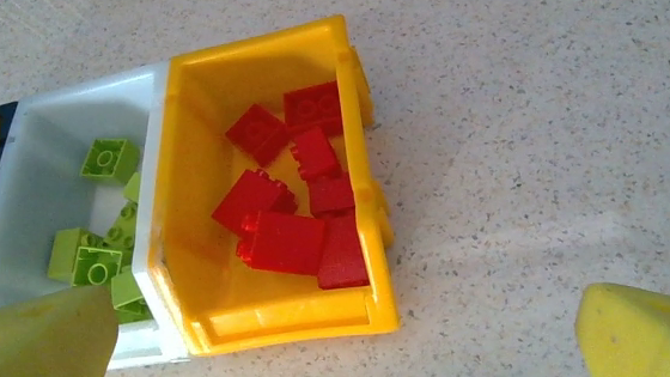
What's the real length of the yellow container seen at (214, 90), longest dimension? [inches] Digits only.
7.1

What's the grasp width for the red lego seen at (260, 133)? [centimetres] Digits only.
3.7

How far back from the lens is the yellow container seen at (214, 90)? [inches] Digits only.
12.8

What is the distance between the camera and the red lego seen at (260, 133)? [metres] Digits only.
0.332

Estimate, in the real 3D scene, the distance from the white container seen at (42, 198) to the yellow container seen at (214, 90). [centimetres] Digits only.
13.9

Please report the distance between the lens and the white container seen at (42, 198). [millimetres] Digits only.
319

